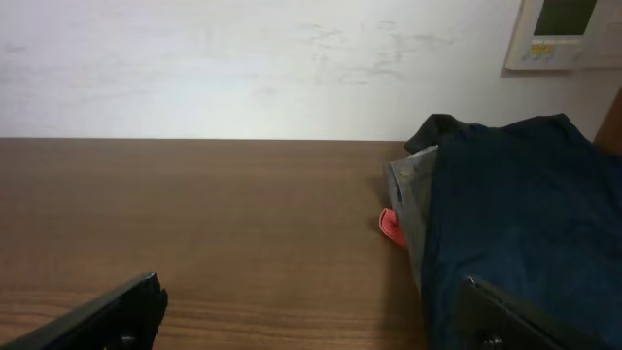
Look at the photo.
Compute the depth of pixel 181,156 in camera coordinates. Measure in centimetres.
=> It's roughly 57 centimetres from the lens.
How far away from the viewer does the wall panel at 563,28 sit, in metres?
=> Roughly 0.52 metres.
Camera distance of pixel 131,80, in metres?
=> Roughly 0.58 metres from the viewpoint.
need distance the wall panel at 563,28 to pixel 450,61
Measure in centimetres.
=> Estimated: 18 centimetres.
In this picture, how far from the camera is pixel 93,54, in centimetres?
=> 56 centimetres, roughly.
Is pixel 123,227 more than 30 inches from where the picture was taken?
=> no
